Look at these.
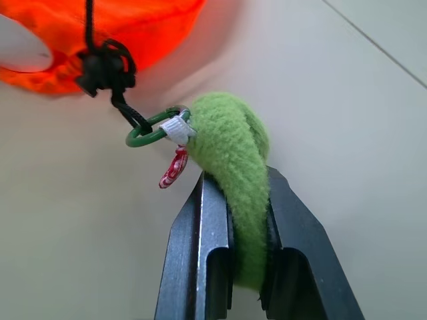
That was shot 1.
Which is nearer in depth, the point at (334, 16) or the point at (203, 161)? point at (203, 161)
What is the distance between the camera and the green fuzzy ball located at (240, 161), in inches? 2.8
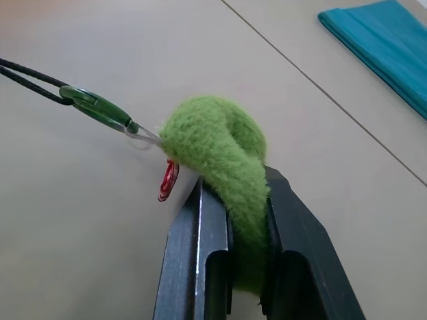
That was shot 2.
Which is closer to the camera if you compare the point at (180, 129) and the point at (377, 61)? point at (180, 129)
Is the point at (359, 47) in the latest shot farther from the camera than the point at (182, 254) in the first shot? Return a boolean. true
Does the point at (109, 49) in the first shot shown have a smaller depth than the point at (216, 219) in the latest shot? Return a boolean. false
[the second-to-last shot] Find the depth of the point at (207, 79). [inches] 6.2
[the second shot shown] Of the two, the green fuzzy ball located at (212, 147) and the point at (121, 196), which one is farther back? point at (121, 196)
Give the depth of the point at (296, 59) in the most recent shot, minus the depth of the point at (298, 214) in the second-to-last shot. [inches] 5.6
